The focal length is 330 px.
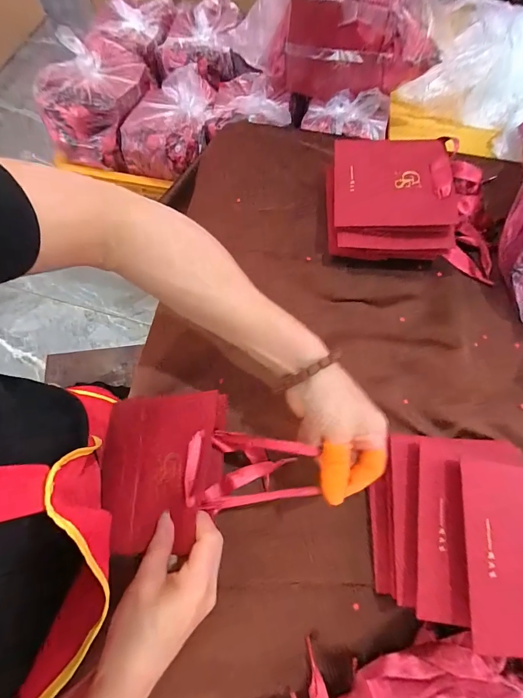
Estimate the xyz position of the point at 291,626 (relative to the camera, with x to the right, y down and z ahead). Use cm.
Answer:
(2.7, 25.3, 30.6)

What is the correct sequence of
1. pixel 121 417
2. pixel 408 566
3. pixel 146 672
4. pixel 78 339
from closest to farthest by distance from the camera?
pixel 146 672
pixel 408 566
pixel 121 417
pixel 78 339

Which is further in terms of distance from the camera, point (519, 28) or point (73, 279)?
point (73, 279)

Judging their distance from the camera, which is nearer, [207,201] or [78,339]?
[207,201]

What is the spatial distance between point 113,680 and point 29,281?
42.79 inches

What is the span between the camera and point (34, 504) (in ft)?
0.599

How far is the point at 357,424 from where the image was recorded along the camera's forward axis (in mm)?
258

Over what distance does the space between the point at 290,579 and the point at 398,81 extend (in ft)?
2.390

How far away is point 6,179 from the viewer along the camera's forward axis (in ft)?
0.622

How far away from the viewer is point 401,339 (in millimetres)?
397

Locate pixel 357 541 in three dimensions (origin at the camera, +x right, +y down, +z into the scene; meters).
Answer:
(0.093, 0.187, 0.325)

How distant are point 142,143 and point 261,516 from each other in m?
0.609

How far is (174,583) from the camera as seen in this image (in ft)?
0.807

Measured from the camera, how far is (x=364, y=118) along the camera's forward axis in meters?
0.541

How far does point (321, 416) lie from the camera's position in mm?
259

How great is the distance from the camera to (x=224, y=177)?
1.658 ft

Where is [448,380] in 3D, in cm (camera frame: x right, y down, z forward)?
(21.5, 3.7, 38.0)

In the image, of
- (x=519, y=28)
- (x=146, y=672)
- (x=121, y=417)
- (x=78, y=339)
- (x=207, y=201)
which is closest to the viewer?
(x=146, y=672)

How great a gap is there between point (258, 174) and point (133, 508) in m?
0.462

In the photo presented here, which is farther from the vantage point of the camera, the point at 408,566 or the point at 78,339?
the point at 78,339

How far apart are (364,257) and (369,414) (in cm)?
23.6

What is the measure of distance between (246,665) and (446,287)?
0.451m

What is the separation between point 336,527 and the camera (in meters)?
0.331
